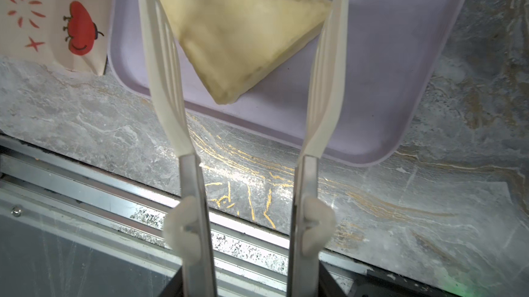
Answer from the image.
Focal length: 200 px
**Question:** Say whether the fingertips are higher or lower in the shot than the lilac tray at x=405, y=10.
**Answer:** Lower.

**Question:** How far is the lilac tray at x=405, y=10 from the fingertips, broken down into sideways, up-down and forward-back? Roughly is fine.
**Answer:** Right 0.12m, up 0.11m, forward 0.14m.

